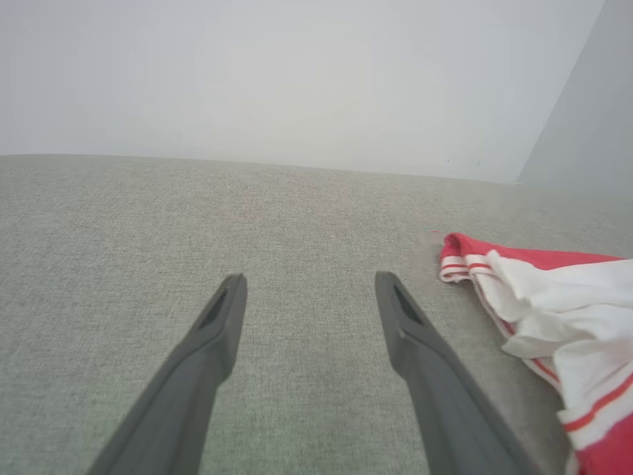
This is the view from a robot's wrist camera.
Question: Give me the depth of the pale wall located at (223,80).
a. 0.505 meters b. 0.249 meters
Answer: a

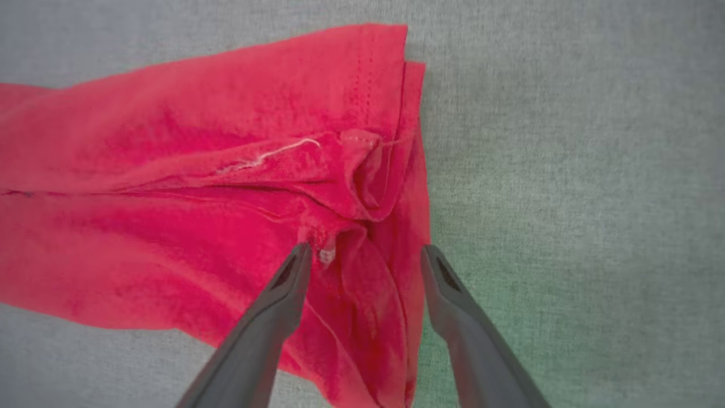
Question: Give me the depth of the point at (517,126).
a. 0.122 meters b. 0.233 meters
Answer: a

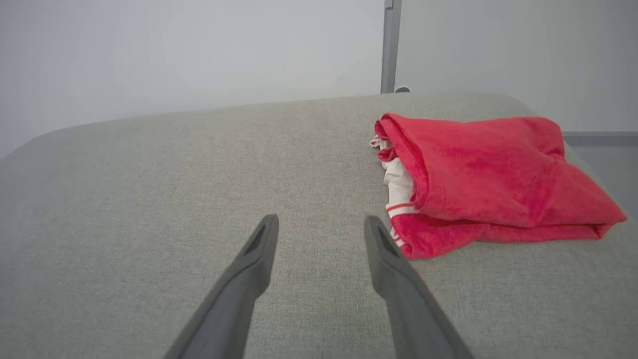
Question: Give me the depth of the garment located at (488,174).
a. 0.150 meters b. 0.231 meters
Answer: b

